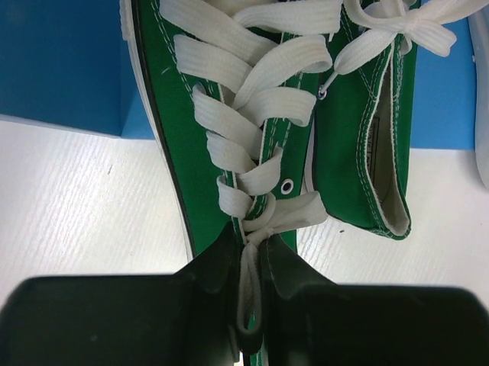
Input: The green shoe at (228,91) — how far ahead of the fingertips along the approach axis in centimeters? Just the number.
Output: 0.9
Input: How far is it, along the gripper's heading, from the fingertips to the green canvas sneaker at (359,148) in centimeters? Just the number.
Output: 4.4
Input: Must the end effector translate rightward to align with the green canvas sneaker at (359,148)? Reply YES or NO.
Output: YES
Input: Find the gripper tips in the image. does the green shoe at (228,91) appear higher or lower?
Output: higher
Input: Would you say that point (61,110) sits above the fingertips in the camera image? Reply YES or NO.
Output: YES
